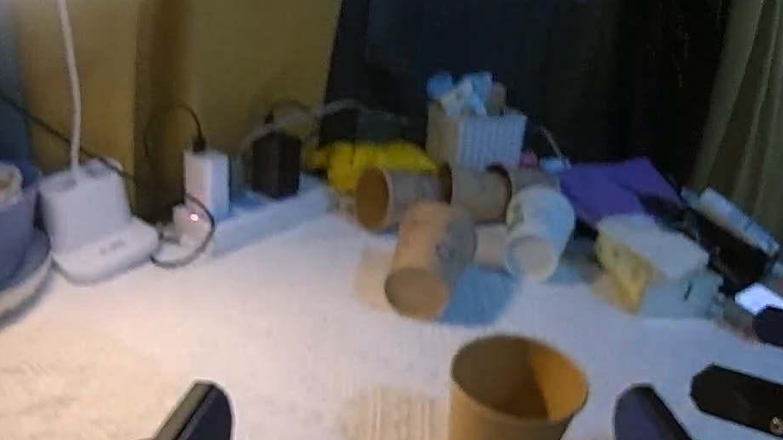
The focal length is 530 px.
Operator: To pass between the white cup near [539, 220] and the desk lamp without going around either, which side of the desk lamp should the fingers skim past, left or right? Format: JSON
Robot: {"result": "right"}
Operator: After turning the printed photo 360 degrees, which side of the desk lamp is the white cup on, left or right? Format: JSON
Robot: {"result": "right"}
